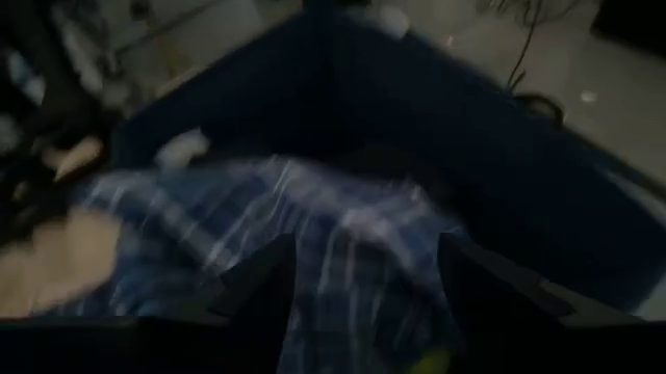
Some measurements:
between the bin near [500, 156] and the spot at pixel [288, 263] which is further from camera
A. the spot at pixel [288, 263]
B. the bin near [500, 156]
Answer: B.
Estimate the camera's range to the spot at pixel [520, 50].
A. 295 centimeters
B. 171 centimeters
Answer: B.
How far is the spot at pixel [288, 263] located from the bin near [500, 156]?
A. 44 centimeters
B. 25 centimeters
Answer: B.
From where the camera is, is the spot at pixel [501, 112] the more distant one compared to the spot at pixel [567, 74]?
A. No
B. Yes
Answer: A.
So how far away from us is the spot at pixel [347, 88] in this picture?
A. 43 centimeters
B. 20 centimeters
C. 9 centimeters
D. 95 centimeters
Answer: A.
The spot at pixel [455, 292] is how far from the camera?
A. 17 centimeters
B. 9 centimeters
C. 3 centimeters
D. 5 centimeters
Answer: B.
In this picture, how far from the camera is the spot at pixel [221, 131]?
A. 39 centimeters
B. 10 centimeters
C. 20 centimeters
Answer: A.
